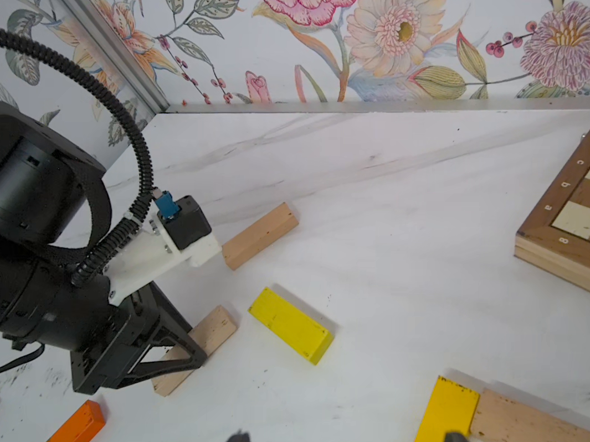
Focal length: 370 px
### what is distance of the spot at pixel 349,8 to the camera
Maybe 46.2 cm.

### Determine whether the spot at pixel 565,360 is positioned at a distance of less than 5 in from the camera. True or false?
False.

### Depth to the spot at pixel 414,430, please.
Roughly 25.1 cm from the viewpoint.

